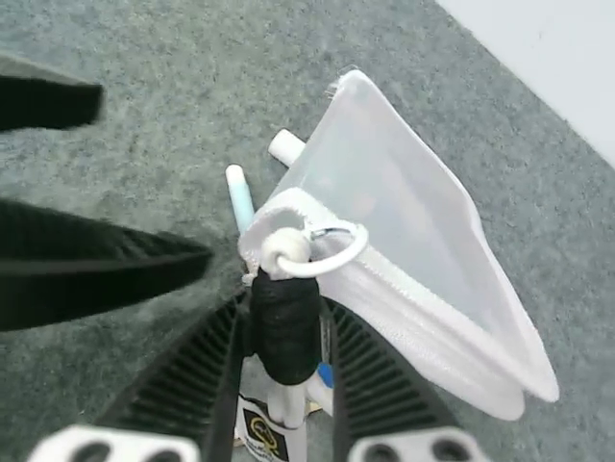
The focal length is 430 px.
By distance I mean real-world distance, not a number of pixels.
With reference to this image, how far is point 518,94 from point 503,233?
0.156m

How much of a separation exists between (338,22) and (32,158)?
27.6 cm

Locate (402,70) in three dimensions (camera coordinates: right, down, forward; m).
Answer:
(0.076, -0.143, 0.388)

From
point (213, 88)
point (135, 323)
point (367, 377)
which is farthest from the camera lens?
point (213, 88)

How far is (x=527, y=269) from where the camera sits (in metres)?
0.319

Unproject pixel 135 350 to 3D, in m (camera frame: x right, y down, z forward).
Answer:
(-0.098, 0.064, 0.234)

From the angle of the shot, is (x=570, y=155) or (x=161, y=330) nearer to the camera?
(x=161, y=330)

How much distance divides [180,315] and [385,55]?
0.288 meters

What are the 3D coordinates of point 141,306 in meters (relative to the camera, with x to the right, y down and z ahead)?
(-0.098, 0.042, 0.244)

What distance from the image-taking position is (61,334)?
0.229 m

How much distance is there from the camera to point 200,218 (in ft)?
0.895

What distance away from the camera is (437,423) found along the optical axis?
0.081 metres

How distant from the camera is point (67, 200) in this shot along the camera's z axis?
258 millimetres

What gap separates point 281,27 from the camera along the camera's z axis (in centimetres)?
37.2

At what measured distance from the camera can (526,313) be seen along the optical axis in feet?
0.991

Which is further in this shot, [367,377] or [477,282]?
[477,282]

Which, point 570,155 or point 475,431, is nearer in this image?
point 475,431

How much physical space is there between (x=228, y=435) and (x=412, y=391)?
0.131 ft

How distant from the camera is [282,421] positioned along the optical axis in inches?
5.39

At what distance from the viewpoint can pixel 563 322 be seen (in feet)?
1.006

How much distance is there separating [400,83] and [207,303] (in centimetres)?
25.3

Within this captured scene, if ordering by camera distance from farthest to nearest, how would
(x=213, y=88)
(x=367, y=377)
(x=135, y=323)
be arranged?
1. (x=213, y=88)
2. (x=135, y=323)
3. (x=367, y=377)

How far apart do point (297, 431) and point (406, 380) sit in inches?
2.43
